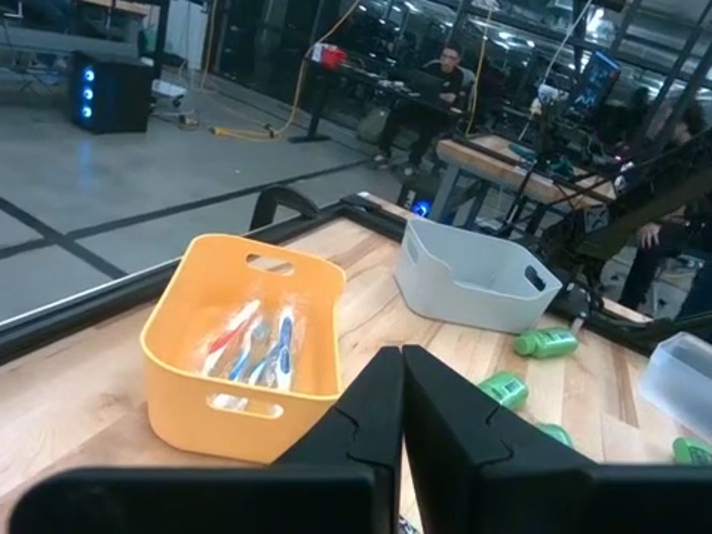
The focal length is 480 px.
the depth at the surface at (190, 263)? The camera is 43.0 cm from the surface at (190, 263).
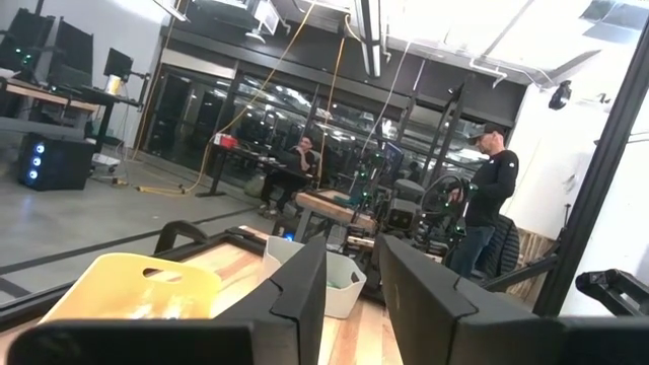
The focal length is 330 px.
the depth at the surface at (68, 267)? The camera is 208.5 cm from the surface at (68, 267).
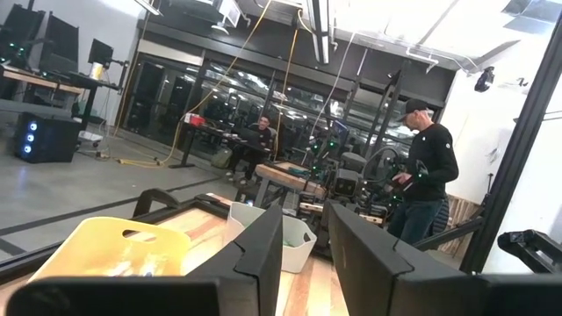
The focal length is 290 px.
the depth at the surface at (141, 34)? The camera is 480.1 cm from the surface at (141, 34).
